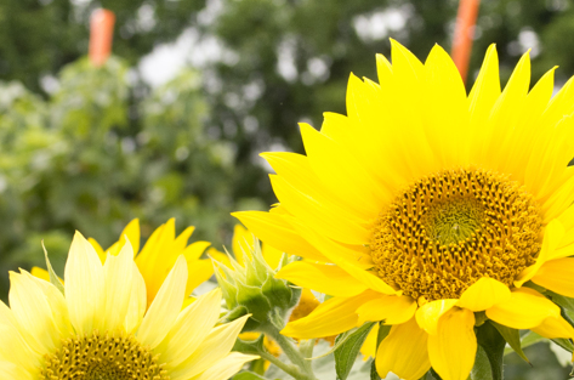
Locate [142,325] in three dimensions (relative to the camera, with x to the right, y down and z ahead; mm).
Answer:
(-80, 76, 530)

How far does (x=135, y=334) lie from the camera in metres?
0.53

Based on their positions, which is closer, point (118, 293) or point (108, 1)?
point (118, 293)

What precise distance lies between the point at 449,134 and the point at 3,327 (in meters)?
0.27

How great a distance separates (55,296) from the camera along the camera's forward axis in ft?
1.75

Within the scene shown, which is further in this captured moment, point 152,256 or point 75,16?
point 75,16

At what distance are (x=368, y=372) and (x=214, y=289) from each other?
0.70 feet

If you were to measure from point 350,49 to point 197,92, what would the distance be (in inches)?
290

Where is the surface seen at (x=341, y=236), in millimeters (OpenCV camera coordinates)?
(31, 26, 542)

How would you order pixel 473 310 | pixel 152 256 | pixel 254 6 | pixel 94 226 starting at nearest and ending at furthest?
1. pixel 473 310
2. pixel 152 256
3. pixel 94 226
4. pixel 254 6

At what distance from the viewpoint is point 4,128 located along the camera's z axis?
4791 millimetres

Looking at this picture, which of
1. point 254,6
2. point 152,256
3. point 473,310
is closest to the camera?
point 473,310

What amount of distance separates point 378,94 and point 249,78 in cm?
1192

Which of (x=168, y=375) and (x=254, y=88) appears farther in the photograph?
(x=254, y=88)

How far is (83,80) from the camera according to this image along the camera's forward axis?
14.3 ft

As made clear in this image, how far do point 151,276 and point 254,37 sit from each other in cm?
1162

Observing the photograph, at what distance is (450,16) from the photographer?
12235 mm

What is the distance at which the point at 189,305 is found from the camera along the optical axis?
0.54 meters

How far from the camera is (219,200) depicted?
4.83 m

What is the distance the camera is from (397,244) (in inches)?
21.3

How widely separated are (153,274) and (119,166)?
140 inches

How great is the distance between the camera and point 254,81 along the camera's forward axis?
12.5m

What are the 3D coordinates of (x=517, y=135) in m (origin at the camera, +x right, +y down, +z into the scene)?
(0.13, -0.03, 0.55)
